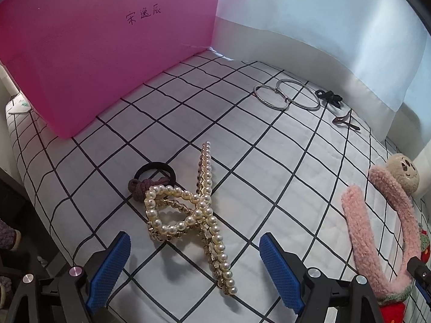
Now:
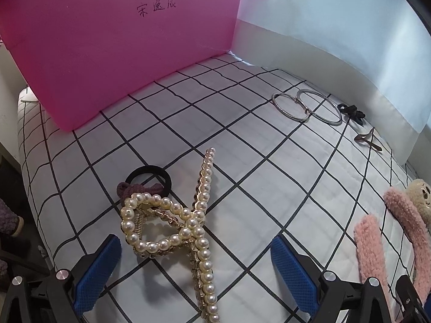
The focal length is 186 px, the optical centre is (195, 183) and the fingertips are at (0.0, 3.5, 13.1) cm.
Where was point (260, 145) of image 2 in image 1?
[247, 134]
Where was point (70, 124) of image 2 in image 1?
[70, 131]
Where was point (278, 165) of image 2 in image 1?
[265, 151]
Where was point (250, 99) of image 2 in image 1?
[234, 94]
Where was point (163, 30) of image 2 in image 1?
[150, 35]
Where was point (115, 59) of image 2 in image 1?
[107, 66]
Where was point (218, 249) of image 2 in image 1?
[222, 227]
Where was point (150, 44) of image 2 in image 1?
[138, 49]
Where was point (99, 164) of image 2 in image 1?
[105, 165]
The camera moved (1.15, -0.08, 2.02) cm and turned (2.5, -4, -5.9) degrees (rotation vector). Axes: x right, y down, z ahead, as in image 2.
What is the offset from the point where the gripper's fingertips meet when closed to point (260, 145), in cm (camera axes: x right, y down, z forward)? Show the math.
In image 1: (247, 134)
Lens distortion: small
With the camera's turn undone = (247, 134) rotated by (-2.5, 4, 5.9) degrees = (265, 148)
Shift in x = 265 - 260 = 5 px, too small to triangulate
Estimated depth ≈ 15.3 cm
Right of the camera ≈ 5.7 cm
Down from the camera ≈ -3.4 cm
From the fingertips = (right, down, depth) - fingertips = (5.7, -3.4, 15.3) - (0.0, 3.5, 13.1) = (5.7, -6.9, 2.2) cm
Would the fingertips close on that exact spot? no
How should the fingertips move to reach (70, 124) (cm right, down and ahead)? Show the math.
In image 1: (70, 131)
Lens distortion: large, but it mostly cancels out here
With the camera's turn undone = (70, 131) rotated by (-2.5, 4, 5.9) degrees = (95, 130)
Shift in x = 95 - 70 = 25 px
Pixels from centre = 95 - 195 = -100 px
Depth = (focal length * move right - pixels from centre * move ahead) / shift = (186 * 1.15 - (-100) * 2.02) / 25 = (213.9 - (-202)) / 25 = 415.9 / 25 = 16.6 cm
Right of the camera ≈ -13.9 cm
Down from the camera ≈ -6.7 cm
From the fingertips = (right, down, depth) - fingertips = (-13.9, -6.7, 16.6) - (0.0, 3.5, 13.1) = (-13.9, -10.2, 3.5) cm
Would the fingertips close on that exact spot? no
